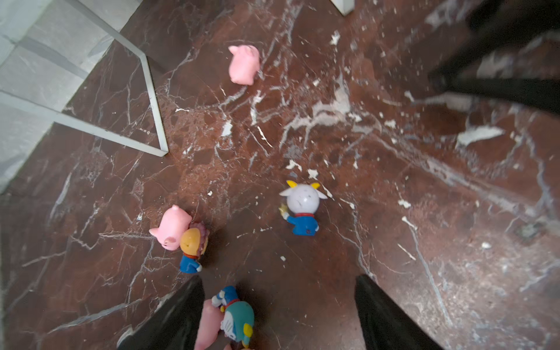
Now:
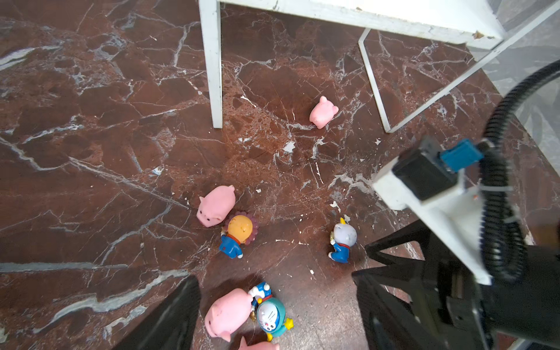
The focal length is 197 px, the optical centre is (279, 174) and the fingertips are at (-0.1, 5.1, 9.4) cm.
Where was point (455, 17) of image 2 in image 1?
out of view
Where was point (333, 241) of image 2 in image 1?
[286, 215]
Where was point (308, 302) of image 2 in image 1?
[287, 295]
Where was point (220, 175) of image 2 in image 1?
[178, 196]
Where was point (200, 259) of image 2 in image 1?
[181, 279]
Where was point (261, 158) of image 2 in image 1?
[205, 159]
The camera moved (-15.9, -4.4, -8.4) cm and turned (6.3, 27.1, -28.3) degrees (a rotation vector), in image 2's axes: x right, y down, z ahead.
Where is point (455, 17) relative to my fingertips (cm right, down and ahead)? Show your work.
In image 1: out of view, so can't triangulate
Depth by eye ≈ 18.5 cm
Right of the camera ≈ 16.6 cm
Down from the camera ≈ -13.8 cm
Offset = (right, down, depth) - fingertips = (16.6, -13.8, 18.5) - (-0.1, 5.1, 9.4) = (16.7, -18.9, 9.1) cm
Is that point where the fingertips would close? no
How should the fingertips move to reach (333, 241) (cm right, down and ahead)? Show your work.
In image 1: (286, 215)
Lens distortion: small
Corrected for the turn = (286, 215) rotated by (-6.3, -27.1, 28.3) degrees = (158, 217)
Shift in x = 158 - 333 = -175 px
Pixels from centre = 158 - 279 = -121 px
Depth = (focal length * move right - pixels from centre * move ahead) / shift = (197 * (-15.9) - (-121) * (-8.4)) / (-175) = (-3132.3 - 1016.4) / (-175) = -4148.7 / (-175) = 23.7 cm
Right of the camera ≈ 6.5 cm
Down from the camera ≈ 7.6 cm
Offset = (right, down, depth) - fingertips = (6.5, 7.6, 23.7) - (-0.1, 5.1, 9.4) = (6.6, 2.5, 14.3) cm
Is that point where the fingertips would close? no
